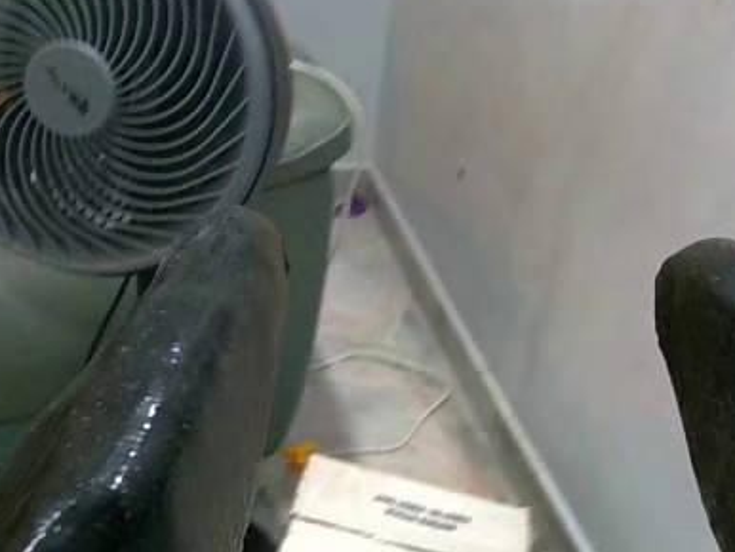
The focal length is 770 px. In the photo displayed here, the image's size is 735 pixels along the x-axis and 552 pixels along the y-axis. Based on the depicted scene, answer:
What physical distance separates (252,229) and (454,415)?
1209 millimetres

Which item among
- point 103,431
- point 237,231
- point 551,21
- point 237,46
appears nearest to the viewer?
point 103,431

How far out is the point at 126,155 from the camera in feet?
1.684

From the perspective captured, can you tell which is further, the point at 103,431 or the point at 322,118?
the point at 322,118

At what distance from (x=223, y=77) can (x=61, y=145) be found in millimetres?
121

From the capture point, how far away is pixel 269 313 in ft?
0.282

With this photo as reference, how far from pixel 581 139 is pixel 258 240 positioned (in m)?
0.900

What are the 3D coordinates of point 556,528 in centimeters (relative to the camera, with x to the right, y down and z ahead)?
(25.3, 33.6, 103.2)

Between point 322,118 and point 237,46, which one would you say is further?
point 322,118

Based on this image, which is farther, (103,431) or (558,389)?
(558,389)

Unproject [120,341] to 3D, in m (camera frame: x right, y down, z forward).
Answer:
(-0.022, 0.006, 0.072)

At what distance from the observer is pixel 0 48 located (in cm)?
51.4

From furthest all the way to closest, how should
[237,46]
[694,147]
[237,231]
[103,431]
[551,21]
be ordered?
[551,21]
[694,147]
[237,46]
[237,231]
[103,431]

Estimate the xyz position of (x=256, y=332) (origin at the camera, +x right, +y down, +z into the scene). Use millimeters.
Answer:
(-11, 6, 81)

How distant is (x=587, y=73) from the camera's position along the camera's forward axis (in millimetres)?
912

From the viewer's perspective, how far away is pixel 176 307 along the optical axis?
0.075 m

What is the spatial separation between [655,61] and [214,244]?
801mm

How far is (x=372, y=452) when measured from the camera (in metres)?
1.195

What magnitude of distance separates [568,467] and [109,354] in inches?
39.98

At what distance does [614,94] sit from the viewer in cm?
85.9

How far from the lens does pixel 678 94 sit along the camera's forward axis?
2.482 feet

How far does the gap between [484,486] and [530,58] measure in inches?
24.57

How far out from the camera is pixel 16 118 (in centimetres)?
52.4
